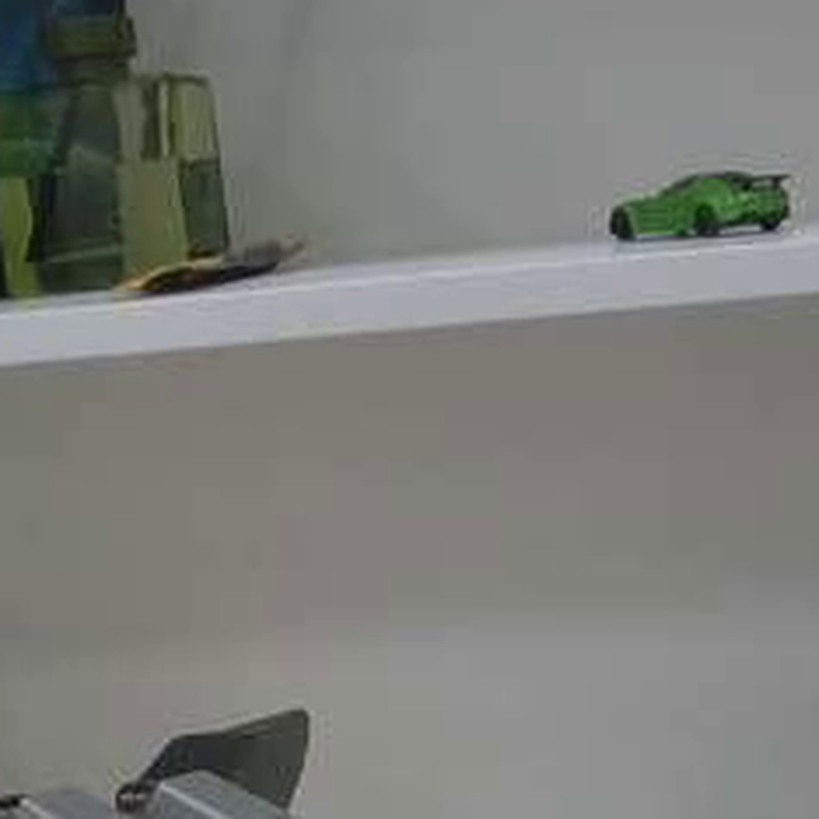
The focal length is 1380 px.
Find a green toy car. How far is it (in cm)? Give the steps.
Location: (698, 201)
Edge pixels: (612, 212), (790, 199)
Size in the image = √((790 - 612)² + (212 - 199)²) = 178 px
True size ≈ 7.5 cm
Depth = focal length × true size / size in the image = 1380 × 7.5 / 178 = 58.1 cm
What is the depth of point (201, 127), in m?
0.60
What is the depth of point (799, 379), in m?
0.70
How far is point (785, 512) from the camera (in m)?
0.71
